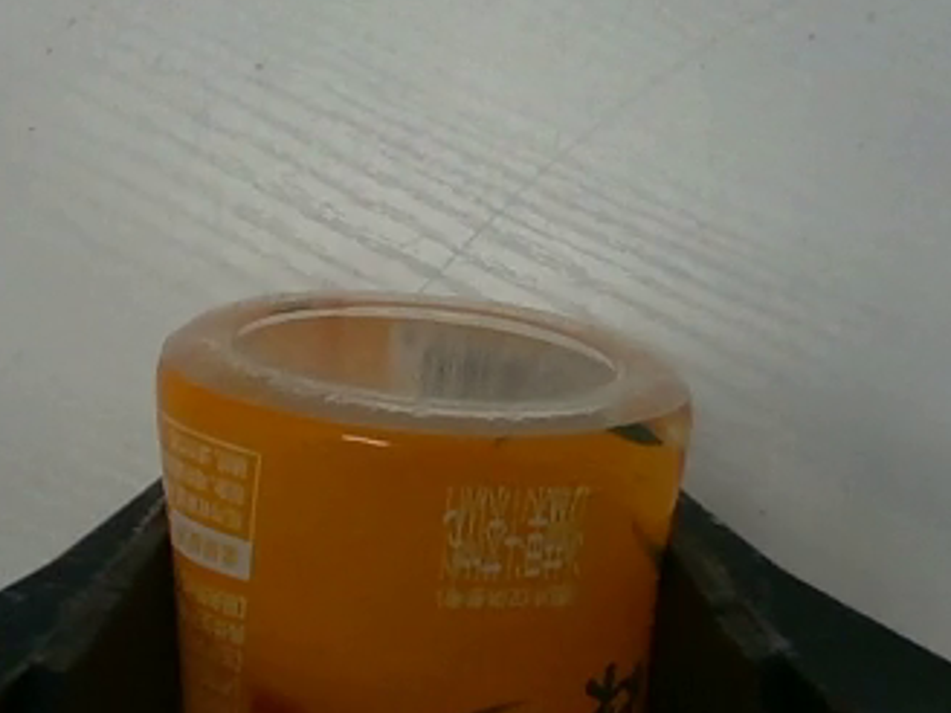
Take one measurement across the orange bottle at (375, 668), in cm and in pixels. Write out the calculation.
Actual span ≈ 4.8 cm
Endpoints: (184, 668), (645, 668)
Span in pixels = 645 - 184 = 461 px
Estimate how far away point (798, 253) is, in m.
0.174
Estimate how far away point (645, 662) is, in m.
0.122
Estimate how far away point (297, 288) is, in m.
0.184
